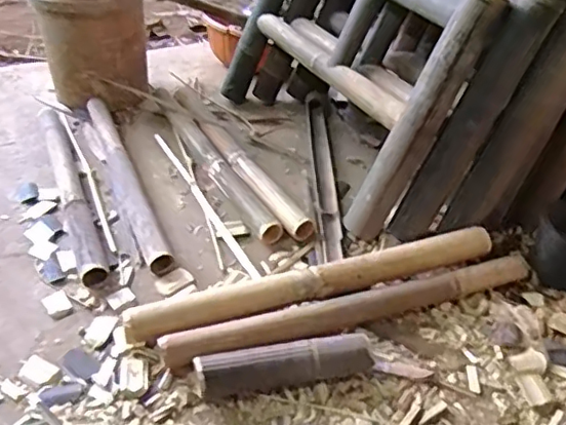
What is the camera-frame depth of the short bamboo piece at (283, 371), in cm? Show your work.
Edges: (196, 379), (371, 350)
Physical size parallel to the image plane ≈ 26.4 cm
Apparent size = sqrt((371 - 196)^2 + (379 - 350)^2) = 177 px
Focal length ≈ 600 px
Distance from the camera = focal length * physical size / apparent size = 600 * 26.4 / 177 = 89.5 cm
